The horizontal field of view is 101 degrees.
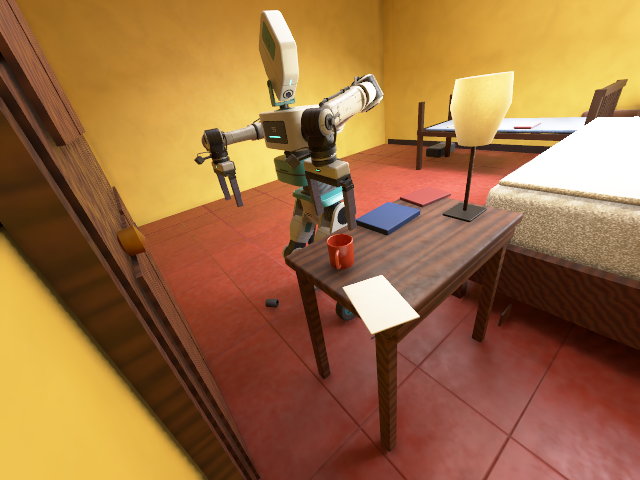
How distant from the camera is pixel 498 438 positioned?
1061mm

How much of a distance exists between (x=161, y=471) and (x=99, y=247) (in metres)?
0.341

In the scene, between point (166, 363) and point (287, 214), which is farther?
point (287, 214)

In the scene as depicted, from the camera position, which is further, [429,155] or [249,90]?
[429,155]

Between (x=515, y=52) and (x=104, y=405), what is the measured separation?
543.8 cm

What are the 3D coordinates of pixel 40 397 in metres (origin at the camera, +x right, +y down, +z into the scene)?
(-0.236, 0.133, 0.225)

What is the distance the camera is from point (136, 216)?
143.60 inches

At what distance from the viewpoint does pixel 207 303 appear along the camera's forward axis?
2042 mm

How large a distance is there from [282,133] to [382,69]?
17.959 ft

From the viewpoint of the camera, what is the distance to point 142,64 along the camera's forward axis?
10.490 feet

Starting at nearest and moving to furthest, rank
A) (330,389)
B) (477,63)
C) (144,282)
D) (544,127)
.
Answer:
(144,282), (330,389), (544,127), (477,63)

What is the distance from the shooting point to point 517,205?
1307 mm

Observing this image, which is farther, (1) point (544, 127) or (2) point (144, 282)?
(1) point (544, 127)

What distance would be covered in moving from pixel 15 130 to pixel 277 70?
3.185ft

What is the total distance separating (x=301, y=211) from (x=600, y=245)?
4.678ft

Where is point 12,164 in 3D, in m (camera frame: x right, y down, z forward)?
(-0.326, -0.080, 0.282)

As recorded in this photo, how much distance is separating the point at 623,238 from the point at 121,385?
5.457 ft

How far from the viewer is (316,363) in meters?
1.360

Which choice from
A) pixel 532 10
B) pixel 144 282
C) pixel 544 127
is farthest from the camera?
pixel 532 10

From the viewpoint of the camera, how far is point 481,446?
1.046 meters

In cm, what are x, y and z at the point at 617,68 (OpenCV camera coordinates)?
(351.9, -202.8, 314.4)

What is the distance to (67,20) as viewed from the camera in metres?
2.739

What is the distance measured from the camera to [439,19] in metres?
4.353
